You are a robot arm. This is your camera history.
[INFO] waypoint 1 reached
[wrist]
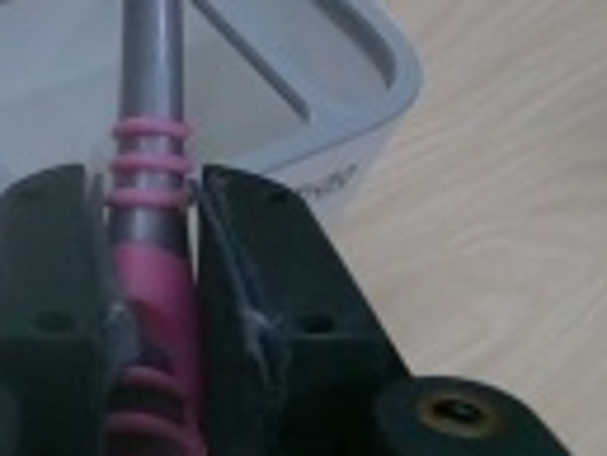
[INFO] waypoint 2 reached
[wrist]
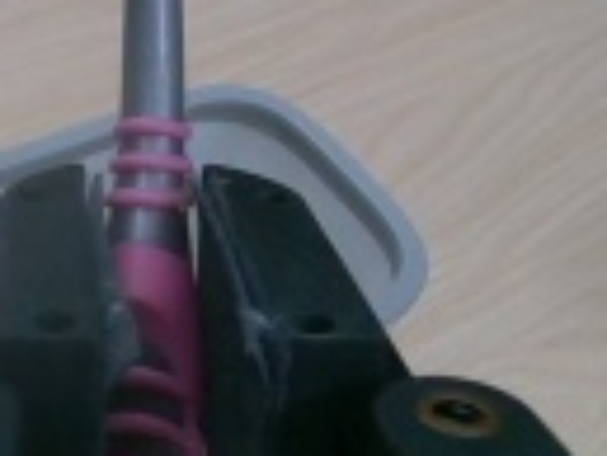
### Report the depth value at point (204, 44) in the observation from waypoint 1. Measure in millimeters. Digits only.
255

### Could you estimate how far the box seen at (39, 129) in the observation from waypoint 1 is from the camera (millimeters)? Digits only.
268

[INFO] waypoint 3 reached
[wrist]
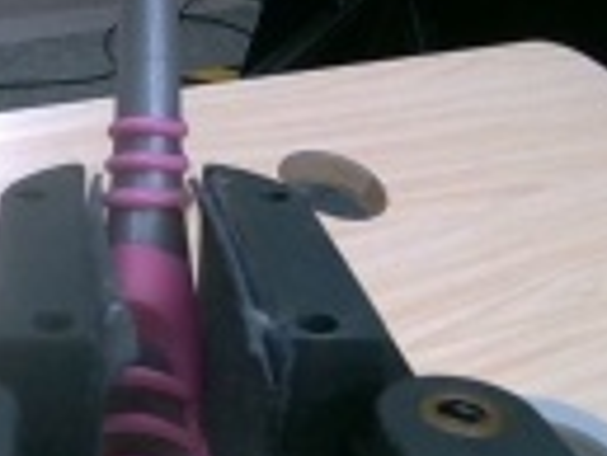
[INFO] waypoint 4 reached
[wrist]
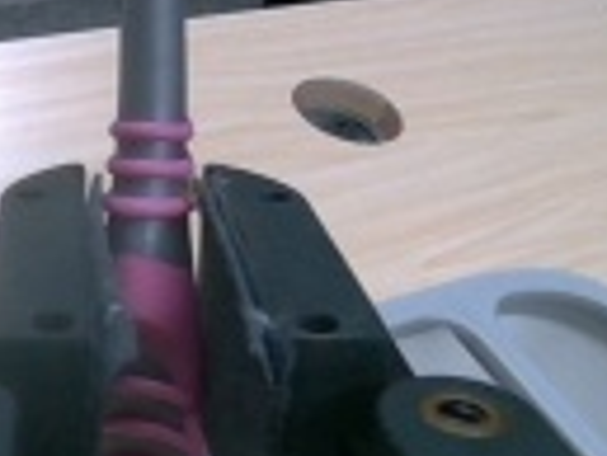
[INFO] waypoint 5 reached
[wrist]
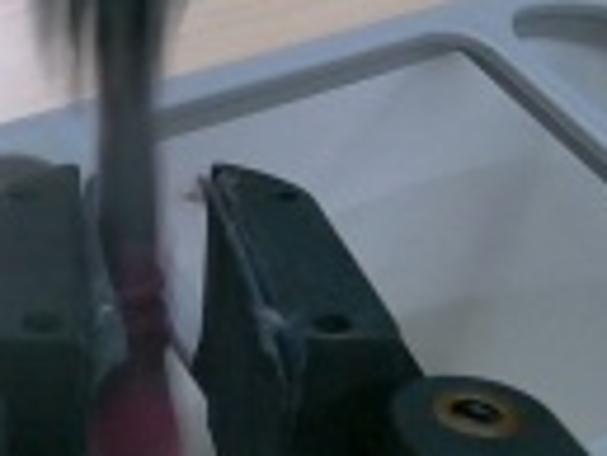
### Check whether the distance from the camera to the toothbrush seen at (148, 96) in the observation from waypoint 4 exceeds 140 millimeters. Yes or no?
no

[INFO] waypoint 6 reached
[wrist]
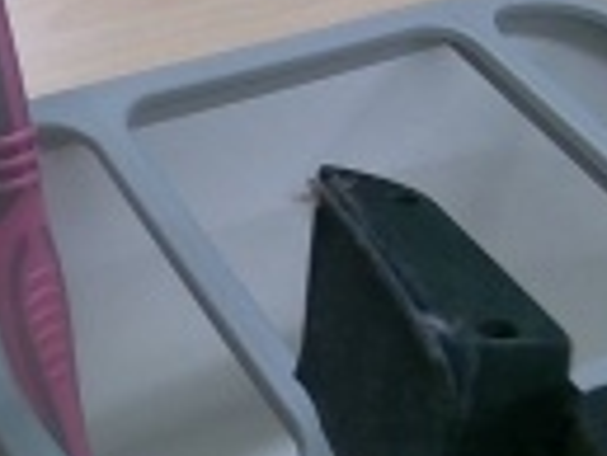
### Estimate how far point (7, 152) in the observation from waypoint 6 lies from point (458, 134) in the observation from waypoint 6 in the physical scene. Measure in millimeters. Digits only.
110

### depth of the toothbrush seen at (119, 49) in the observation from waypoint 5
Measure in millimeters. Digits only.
92

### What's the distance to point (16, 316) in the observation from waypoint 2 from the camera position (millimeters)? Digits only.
76

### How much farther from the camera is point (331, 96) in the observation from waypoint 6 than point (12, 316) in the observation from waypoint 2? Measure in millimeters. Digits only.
117

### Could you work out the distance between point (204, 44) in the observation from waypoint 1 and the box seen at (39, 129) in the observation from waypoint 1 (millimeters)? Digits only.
51

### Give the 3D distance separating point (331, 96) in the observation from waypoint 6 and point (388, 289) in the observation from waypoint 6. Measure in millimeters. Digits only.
111

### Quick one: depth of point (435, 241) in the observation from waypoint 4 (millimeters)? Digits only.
411

